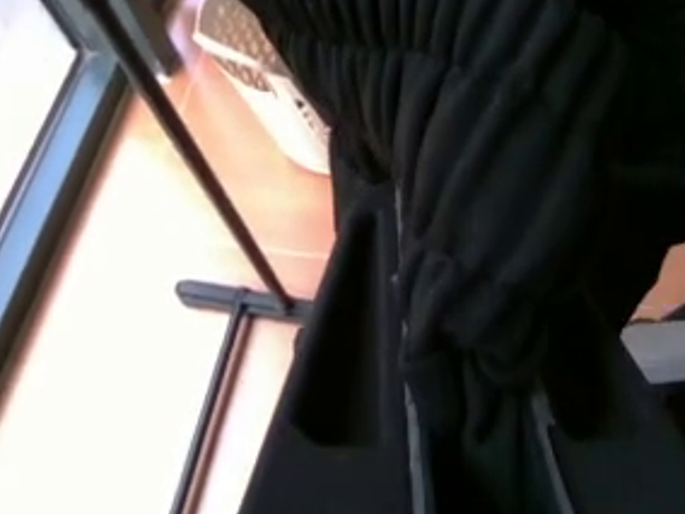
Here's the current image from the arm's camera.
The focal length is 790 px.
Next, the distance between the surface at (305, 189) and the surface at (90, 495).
0.64 m
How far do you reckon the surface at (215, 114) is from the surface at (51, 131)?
0.32 m
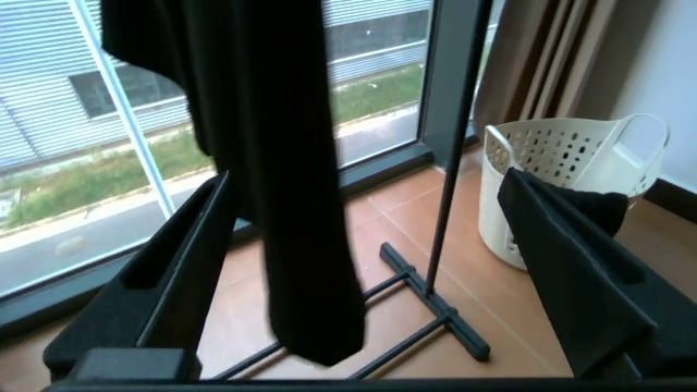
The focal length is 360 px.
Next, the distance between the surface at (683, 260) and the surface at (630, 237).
0.14 m
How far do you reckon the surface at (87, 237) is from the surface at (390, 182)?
1.02 m
